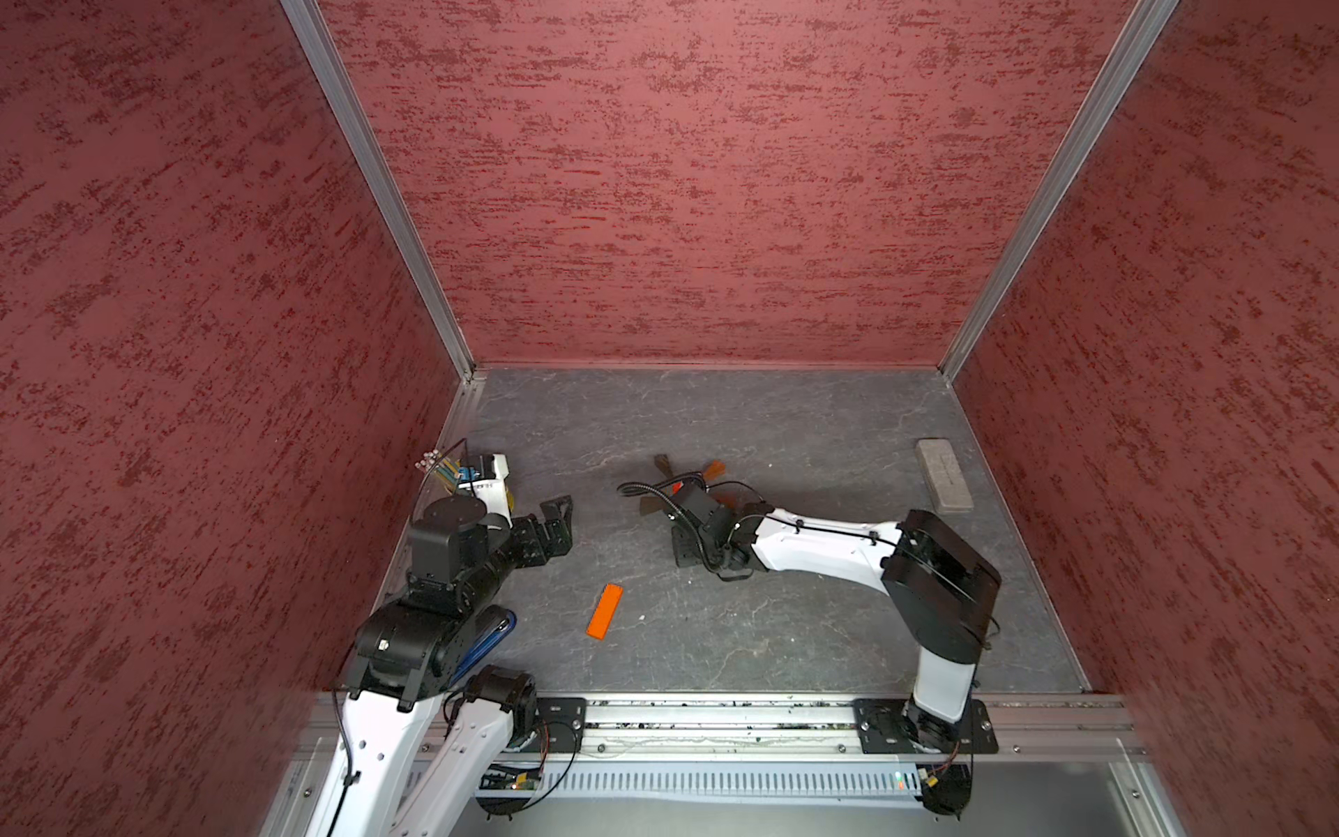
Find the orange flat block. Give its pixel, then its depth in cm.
(609, 599), 87.2 cm
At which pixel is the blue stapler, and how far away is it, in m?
(476, 656), 0.807 m
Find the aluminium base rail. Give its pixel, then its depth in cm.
(611, 722), 76.9 cm
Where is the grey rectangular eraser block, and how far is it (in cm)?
(936, 455), 103.7 cm
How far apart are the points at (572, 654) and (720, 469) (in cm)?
42.9
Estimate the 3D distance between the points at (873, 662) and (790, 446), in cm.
43.5
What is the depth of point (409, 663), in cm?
42.8
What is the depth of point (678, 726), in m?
0.768
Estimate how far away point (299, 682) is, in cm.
73.7
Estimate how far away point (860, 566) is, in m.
0.521
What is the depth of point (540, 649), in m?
0.829
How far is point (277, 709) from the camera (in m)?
0.699
